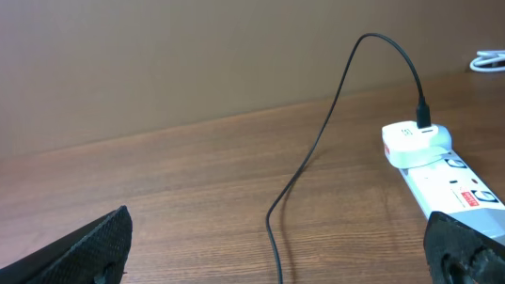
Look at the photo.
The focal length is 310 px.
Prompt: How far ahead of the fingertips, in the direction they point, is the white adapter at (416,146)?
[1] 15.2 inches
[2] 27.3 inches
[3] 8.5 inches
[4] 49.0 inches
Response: [3] 8.5 inches

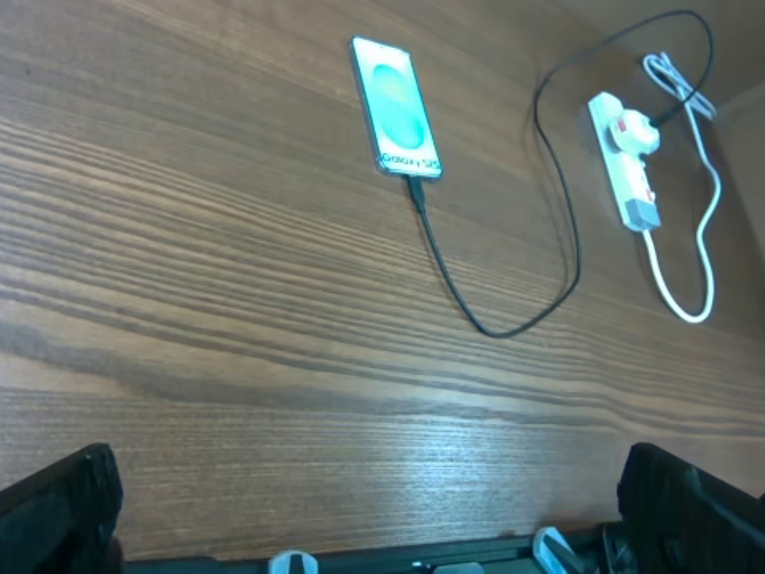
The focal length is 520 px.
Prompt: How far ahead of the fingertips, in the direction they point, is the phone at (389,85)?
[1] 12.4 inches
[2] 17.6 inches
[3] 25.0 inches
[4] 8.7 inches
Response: [2] 17.6 inches

